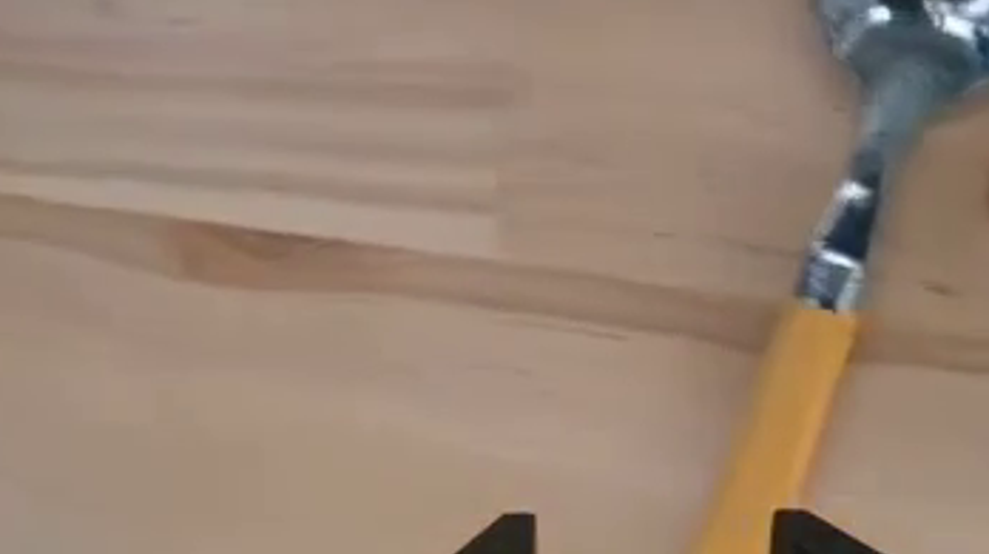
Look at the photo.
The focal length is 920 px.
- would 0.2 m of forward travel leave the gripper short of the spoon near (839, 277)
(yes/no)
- no
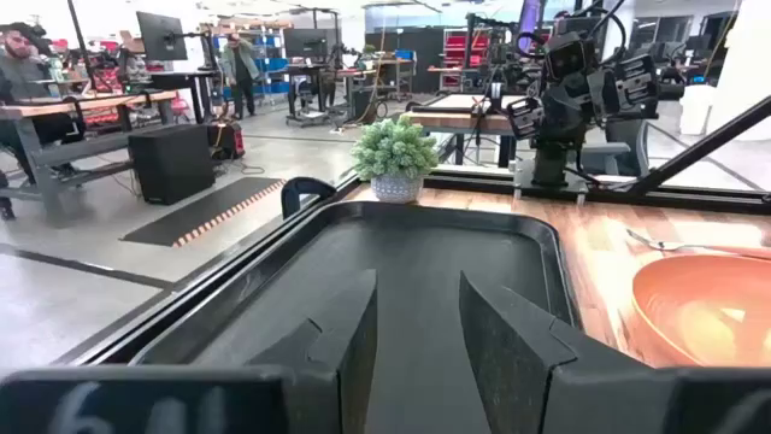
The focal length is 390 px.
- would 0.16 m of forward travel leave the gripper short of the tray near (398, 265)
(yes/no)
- yes
